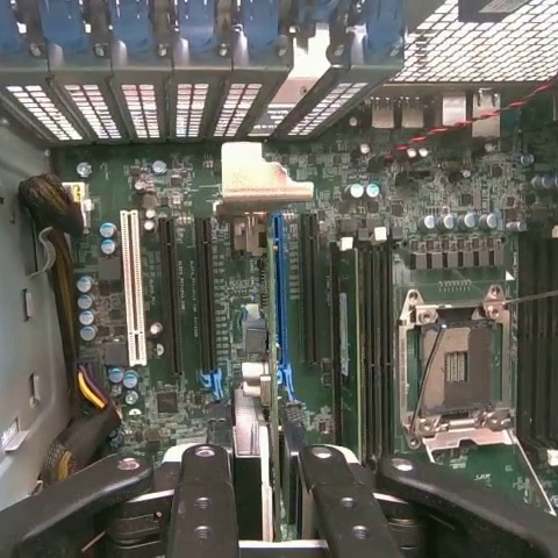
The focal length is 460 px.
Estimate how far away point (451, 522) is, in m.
0.089
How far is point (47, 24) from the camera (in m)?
0.134
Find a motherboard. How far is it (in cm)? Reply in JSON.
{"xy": [369, 291], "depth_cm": 27.7}
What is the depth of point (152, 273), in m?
0.264
